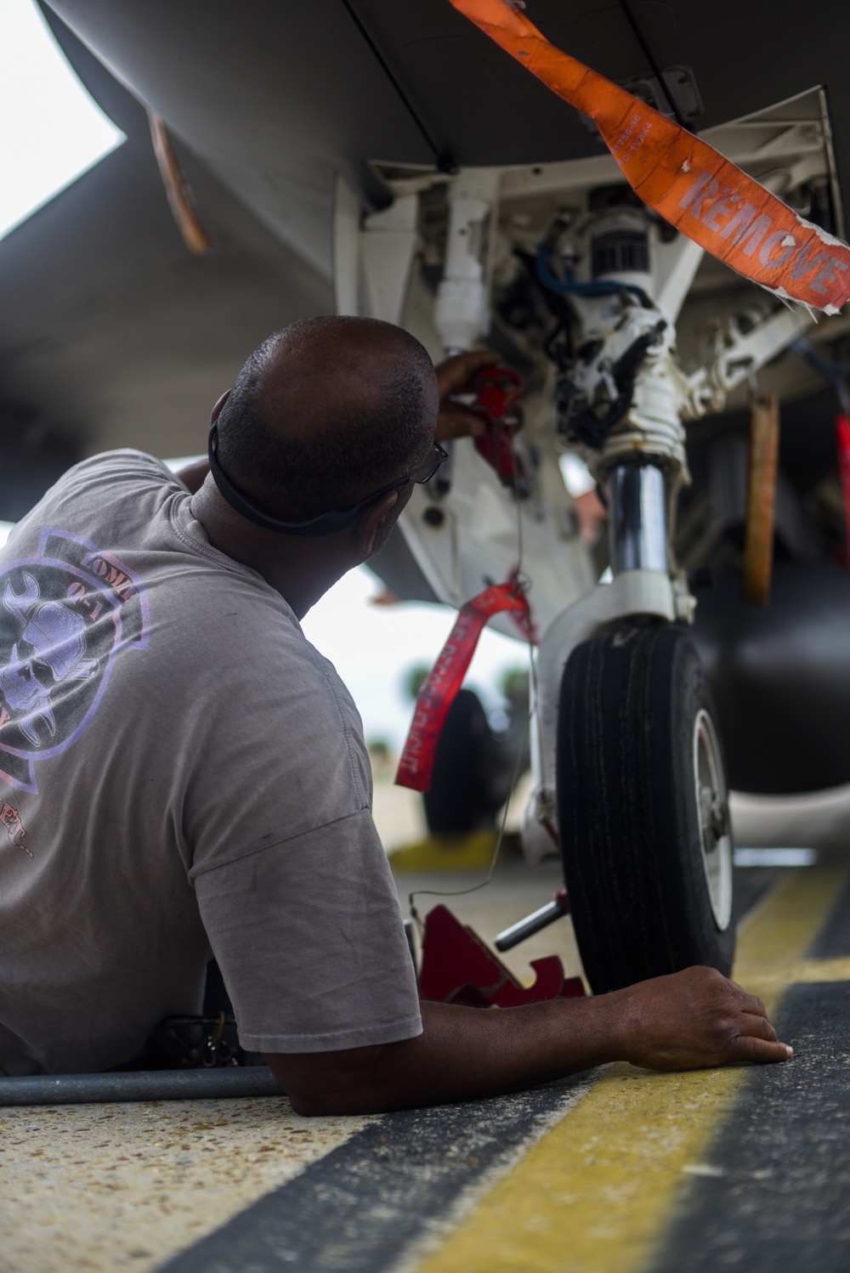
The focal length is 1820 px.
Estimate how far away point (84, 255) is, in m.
2.90
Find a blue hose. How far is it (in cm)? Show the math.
Position in the image: (578, 286)
Edge pixels: (537, 270), (643, 299)
Size in pixels = sqrt((643 - 537)^2 + (299 - 270)^2) = 110 px
Actual size: about 13.3 cm
Distance from the camera = focal length * actual size / size in pixels = 1820 * 13.3 / 110 = 220.1 cm
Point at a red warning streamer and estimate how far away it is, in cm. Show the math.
Position in the image: (452, 677)
Edge pixels: (396, 784), (511, 580)
Size in pixels = sqrt((511 - 396)^2 + (784 - 580)^2) = 234 px
Actual size: about 27.5 cm
Distance from the camera = focal length * actual size / size in pixels = 1820 * 27.5 / 234 = 213.9 cm
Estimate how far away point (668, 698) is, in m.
2.02
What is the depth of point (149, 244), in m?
2.90
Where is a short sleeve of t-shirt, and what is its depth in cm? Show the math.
Position in the image: (312, 942)
Edge pixels: (281, 843), (348, 1047)
Size in pixels = sqrt((348 - 281)^2 + (1047 - 843)^2) = 215 px
Actual size: about 18.8 cm
Distance from the camera = focal length * actual size / size in pixels = 1820 * 18.8 / 215 = 159.1 cm
